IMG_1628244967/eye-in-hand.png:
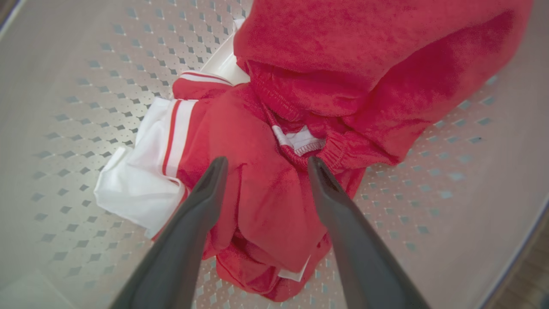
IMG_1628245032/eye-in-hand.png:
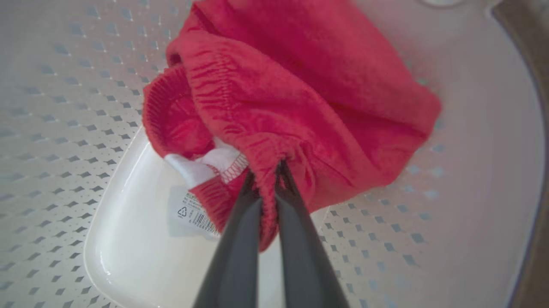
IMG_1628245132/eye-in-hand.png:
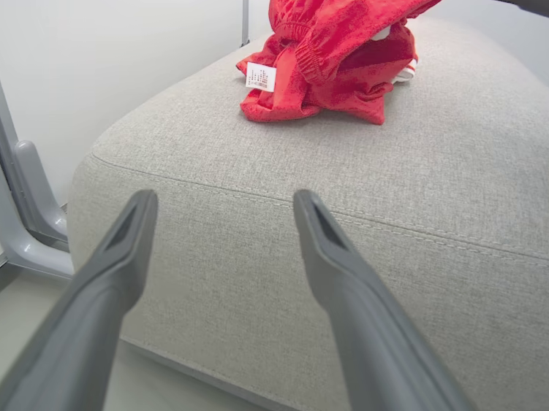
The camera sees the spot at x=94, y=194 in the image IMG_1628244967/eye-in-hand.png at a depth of 15.8 cm.
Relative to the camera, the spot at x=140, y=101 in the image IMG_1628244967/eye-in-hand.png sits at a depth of 17.7 cm.
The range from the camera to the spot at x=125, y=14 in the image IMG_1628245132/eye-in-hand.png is 71.1 cm.
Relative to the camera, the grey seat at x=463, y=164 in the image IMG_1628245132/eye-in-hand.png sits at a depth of 29.1 cm.
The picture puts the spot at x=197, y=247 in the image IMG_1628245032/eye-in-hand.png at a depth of 19.9 cm.
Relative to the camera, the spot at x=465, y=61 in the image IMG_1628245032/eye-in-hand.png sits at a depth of 8.3 cm.
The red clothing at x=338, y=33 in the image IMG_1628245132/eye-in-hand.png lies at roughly 27.7 cm from the camera.
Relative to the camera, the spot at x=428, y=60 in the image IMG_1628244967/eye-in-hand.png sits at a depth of 11.3 cm.
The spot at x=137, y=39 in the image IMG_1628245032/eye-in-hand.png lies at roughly 14.4 cm from the camera.
